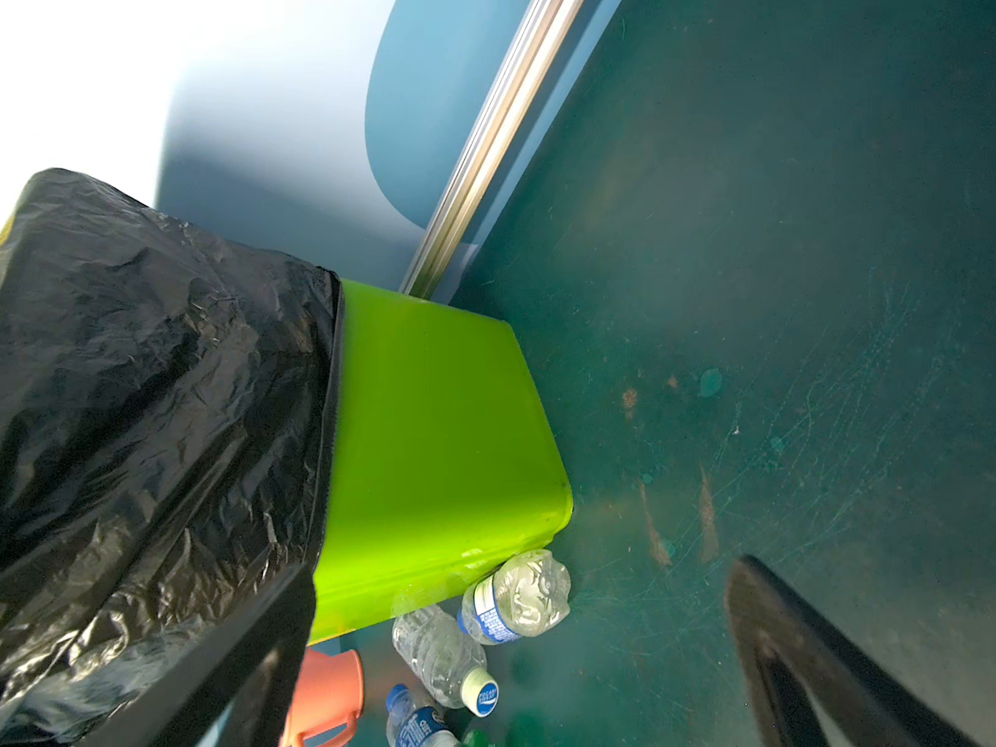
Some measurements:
Operator: Looking at this image, which object is farther from the gripper's fingertips: the white cap located at (479, 691) or the blue label?
A. the blue label
B. the white cap
Robot: B. the white cap
Operator: In the wrist camera image, which vertical direction is the white cap located at (479, 691) from the lime-green bin located at (443, 439)? Select down or up.
A. down
B. up
Robot: A. down
Operator: Which way along the left-right axis of the frame is the hand from the lime-green bin located at (443, 439)?
A. left
B. right
Robot: B. right
Operator: Moving 50 cm along the pointing direction, do the gripper's fingertips undershoot the lime-green bin located at (443, 439)?
A. No
B. Yes
Robot: A. No
